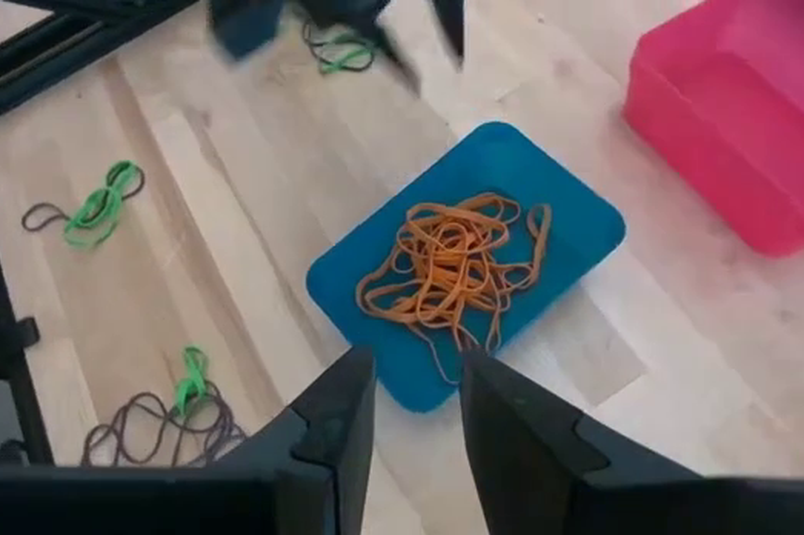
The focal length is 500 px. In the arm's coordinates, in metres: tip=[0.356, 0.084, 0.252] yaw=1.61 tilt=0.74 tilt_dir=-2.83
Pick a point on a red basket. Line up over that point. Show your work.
Red basket: pixel (746, 102)
Spot straight below the gripper: (479, 431)
Offset right in the image ≈ 0.228 m
Offset up in the image ≈ 0.250 m
Image right, in the arm's axes = (cos(yaw), sin(yaw)) = (cos(1.61), sin(1.61)) = (-0.039, 0.999)
Image up, in the arm's axes = (-sin(yaw), cos(yaw)) = (-0.999, -0.039)
Move = offset right × image right + offset up × image up = 0.228 × (-0.039, 0.999) + 0.250 × (-0.999, -0.039) = (-0.259, 0.218) m
Goal = tip + move = (0.356, 0.084) + (-0.259, 0.218) = (0.097, 0.302) m
Distance to move = √((-0.259)² + 0.218²) = 0.339 m
Lined up before the move (within 0.02 m)? 0.339 ≥ 0.02, so no
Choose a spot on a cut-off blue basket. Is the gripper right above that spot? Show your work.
Cut-off blue basket: pixel (497, 162)
Spot straight below the gripper: (479, 431)
Offset right in the image ≈ 0.029 m
Offset up in the image ≈ 0.195 m
Image right, in the arm's axes = (cos(yaw), sin(yaw)) = (cos(1.61), sin(1.61)) = (-0.039, 0.999)
Image up, in the arm's axes = (-sin(yaw), cos(yaw)) = (-0.999, -0.039)
Move = offset right × image right + offset up × image up = 0.029 × (-0.039, 0.999) + 0.195 × (-0.999, -0.039) = (-0.196, 0.021) m
Goal = tip + move = (0.356, 0.084) + (-0.196, 0.021) = (0.160, 0.105) m
Distance to move = √((-0.196)² + 0.021²) = 0.197 m
Lined up (within 0.02 m)? 0.197 ≥ 0.02, so no
